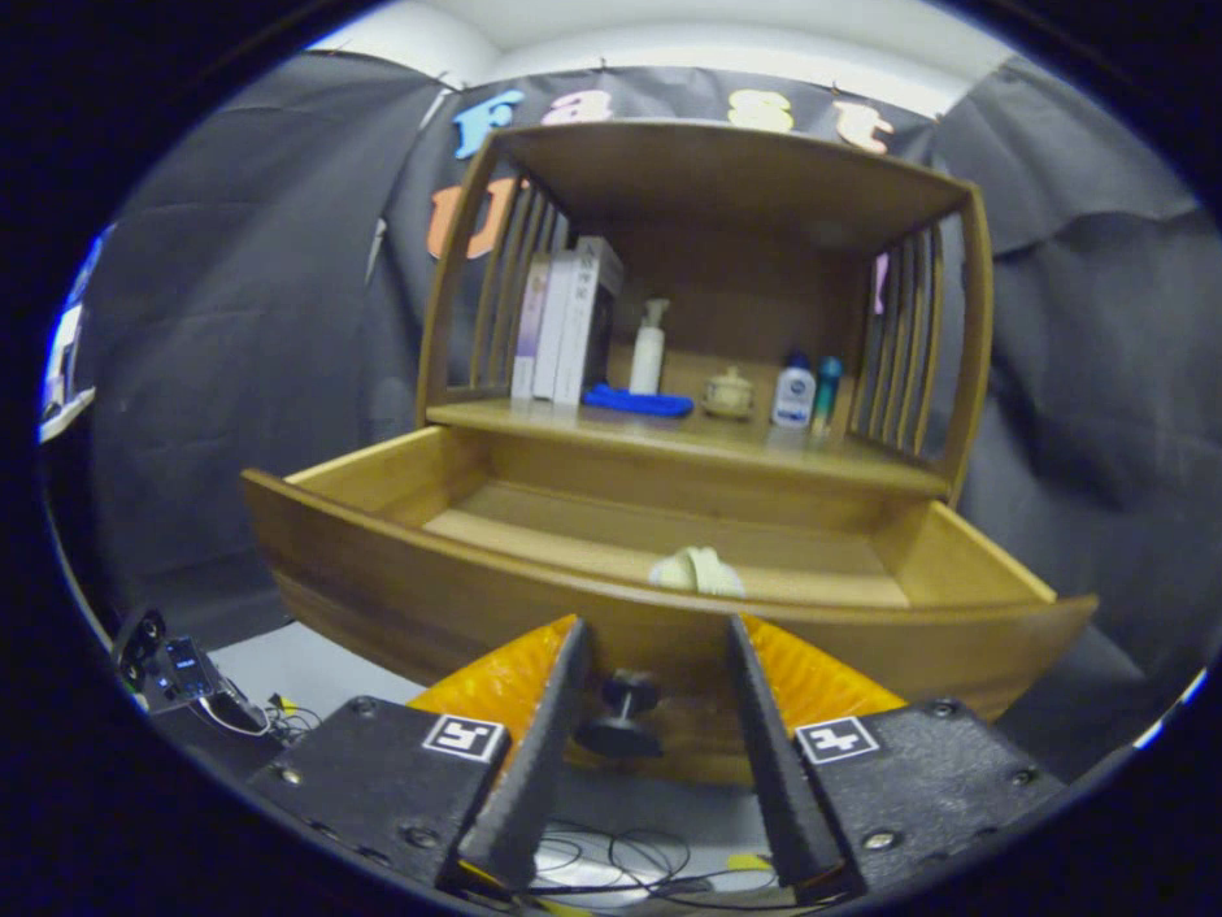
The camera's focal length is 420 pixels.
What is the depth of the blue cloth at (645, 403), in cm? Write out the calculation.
Real size ≈ 14.7 cm
Edge pixels: (586, 392), (689, 411)
Apparent size = √((689 - 586)² + (411 - 392)²) = 105 px
Distance = focal length · real size / apparent size = 420 · 14.7 / 105 = 58.8 cm
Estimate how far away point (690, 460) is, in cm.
36.7
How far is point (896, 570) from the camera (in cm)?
36.1
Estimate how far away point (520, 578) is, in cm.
13.7
